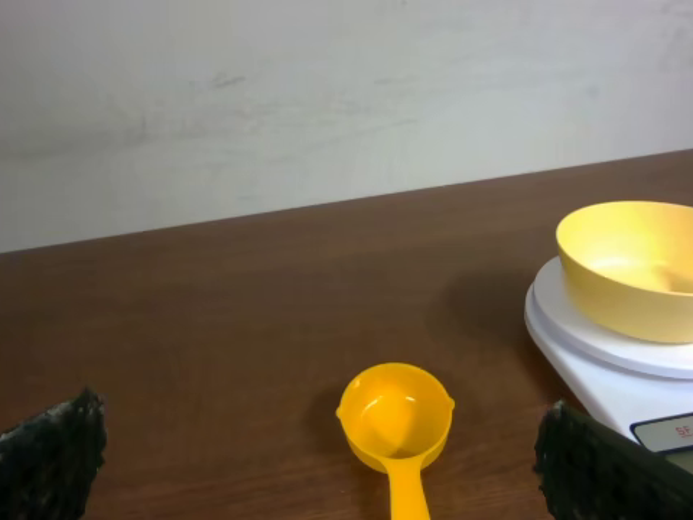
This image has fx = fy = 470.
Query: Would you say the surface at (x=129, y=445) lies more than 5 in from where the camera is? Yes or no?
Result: yes
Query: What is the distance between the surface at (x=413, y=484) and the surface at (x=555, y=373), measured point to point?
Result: Going straight from the surface at (x=413, y=484) to the surface at (x=555, y=373) covers 148 mm.
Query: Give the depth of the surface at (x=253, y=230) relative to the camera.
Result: The surface at (x=253, y=230) is at a depth of 577 mm.
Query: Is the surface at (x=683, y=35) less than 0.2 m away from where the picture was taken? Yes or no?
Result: no
